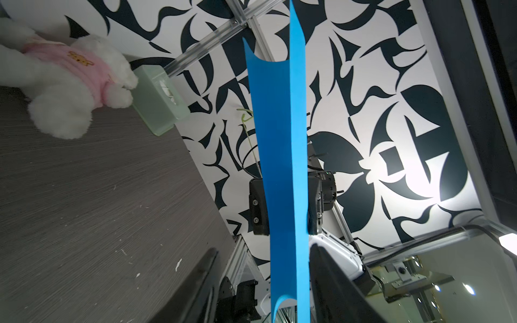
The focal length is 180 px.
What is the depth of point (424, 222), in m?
0.703
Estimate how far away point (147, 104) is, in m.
0.573
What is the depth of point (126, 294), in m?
0.364
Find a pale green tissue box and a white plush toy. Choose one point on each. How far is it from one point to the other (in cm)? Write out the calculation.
Pale green tissue box: at (159, 103), depth ~ 57.5 cm
White plush toy: at (72, 79), depth ~ 34.1 cm
Gap in the image plane ~ 3.5 cm
Depth gap = 57.5 - 34.1 = 23.4 cm
Total distance = sqrt(gap in the image plane**2 + depth gap**2) = sqrt(3.5**2 + 23.4**2) = 23.7 cm
